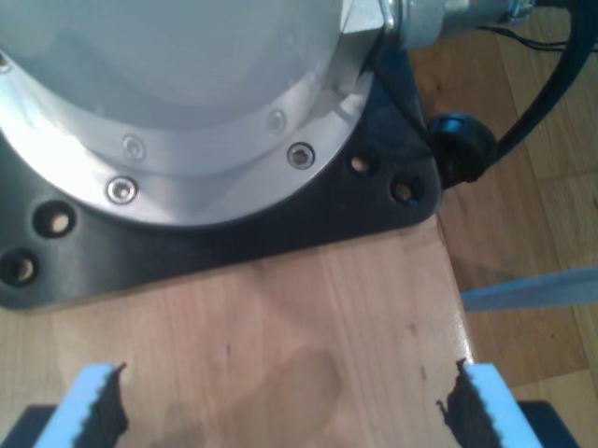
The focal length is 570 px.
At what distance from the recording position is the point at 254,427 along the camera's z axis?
17.8cm

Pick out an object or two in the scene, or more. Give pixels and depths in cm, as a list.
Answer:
- black base plate (308, 210): 17.4 cm
- pale wooden table (308, 318): 18.5 cm

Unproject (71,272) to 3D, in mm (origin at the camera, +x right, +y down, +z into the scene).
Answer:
(-70, 13, 175)

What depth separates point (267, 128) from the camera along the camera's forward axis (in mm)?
117

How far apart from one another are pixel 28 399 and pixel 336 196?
113mm

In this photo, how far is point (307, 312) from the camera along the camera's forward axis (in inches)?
7.29

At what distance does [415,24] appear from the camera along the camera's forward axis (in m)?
0.15

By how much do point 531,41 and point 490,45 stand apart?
0.08 metres

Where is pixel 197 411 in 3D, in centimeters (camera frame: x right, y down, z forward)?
(-3.2, 5.6, 17.6)

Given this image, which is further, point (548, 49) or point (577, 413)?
point (548, 49)

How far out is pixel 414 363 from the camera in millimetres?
186

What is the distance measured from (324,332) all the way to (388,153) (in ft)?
0.21

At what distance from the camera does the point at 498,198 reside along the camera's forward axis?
1.01 meters

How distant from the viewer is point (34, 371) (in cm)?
17.3

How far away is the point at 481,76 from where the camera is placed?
1071 millimetres

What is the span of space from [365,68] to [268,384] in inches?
3.93

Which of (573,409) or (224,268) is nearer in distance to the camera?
(224,268)

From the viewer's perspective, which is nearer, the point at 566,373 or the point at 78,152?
the point at 78,152
